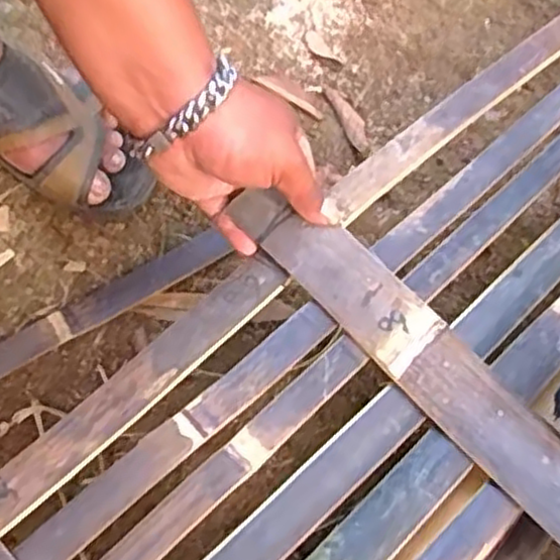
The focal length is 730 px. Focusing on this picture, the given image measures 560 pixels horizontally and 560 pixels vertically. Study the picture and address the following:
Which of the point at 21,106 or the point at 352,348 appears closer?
the point at 352,348

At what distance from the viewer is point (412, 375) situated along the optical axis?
16.85 inches

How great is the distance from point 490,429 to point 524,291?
0.349 feet

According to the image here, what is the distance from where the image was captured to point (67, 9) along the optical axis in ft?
1.19

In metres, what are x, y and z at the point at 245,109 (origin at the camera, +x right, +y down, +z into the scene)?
(-0.019, -0.093, 0.405)

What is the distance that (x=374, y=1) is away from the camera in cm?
70.8

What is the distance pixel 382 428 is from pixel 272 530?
0.287 ft

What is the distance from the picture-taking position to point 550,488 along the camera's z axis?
40.6 centimetres

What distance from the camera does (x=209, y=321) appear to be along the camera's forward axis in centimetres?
43.5

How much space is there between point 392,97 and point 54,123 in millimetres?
292

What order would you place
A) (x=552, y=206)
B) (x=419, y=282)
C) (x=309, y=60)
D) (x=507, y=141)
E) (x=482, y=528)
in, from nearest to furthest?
1. (x=482, y=528)
2. (x=419, y=282)
3. (x=507, y=141)
4. (x=552, y=206)
5. (x=309, y=60)

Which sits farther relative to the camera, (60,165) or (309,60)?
(309,60)

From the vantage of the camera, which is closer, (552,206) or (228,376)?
(228,376)

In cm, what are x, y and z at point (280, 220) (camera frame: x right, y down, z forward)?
(0.0, -3.7, 46.0)

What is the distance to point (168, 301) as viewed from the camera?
22.79 inches

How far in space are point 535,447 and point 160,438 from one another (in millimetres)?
212

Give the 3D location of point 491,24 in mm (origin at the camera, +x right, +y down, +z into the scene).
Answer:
(197, -236, 691)

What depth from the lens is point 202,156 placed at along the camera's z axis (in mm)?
407

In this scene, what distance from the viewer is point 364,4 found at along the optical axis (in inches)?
27.85

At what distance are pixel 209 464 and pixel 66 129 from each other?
0.32m

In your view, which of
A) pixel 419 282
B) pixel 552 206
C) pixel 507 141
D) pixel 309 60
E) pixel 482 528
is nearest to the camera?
pixel 482 528

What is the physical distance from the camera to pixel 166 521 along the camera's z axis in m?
0.39

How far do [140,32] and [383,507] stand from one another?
11.08 inches
